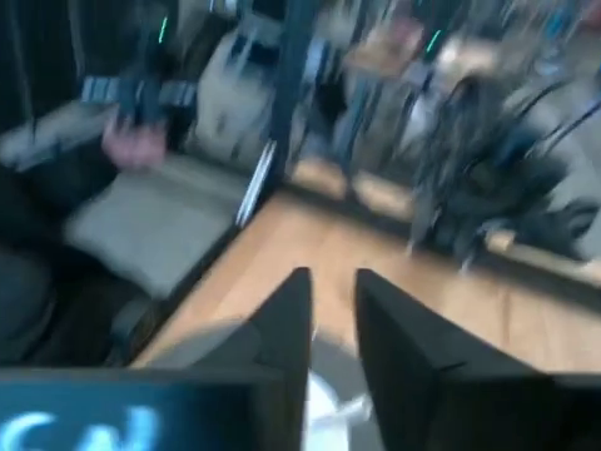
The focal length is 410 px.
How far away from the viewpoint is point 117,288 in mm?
609

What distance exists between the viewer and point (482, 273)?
790 mm

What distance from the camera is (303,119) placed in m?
0.76

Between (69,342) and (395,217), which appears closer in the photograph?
(69,342)

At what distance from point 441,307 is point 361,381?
22.1 cm

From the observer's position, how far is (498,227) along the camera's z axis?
52.8cm

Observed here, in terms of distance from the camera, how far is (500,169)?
54.5cm

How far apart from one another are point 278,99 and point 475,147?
1.144ft

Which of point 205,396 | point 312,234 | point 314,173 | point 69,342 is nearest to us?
point 205,396

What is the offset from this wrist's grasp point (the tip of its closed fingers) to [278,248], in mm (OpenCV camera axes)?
(-49, 25, 644)

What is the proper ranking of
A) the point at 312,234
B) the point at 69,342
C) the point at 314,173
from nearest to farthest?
the point at 69,342
the point at 312,234
the point at 314,173

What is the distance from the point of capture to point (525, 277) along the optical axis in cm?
78.0

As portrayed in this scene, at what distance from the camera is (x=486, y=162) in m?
0.56

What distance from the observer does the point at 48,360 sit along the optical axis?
0.51m

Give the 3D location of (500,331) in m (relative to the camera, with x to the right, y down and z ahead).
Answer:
(0.332, 0.176, 0.681)

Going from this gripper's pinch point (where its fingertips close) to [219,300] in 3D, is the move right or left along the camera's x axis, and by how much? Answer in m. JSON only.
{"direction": "left", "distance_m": 0.136}

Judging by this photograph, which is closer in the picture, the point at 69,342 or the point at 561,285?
the point at 69,342

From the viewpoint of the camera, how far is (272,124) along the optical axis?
2.481 ft

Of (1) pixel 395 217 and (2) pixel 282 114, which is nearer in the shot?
(2) pixel 282 114

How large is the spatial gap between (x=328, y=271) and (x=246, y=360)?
67.6 centimetres

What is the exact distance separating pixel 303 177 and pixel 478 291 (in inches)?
17.34

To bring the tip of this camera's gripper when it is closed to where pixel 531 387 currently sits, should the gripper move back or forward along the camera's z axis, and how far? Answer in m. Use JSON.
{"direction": "back", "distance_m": 0.073}

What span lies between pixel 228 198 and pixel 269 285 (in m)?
0.25

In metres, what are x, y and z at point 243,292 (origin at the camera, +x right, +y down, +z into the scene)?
(-0.093, 0.109, 0.659)

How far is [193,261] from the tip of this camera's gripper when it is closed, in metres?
0.61

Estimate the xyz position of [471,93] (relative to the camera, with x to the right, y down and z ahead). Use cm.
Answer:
(23.8, -18.4, 56.6)

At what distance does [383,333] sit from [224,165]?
85.4 centimetres
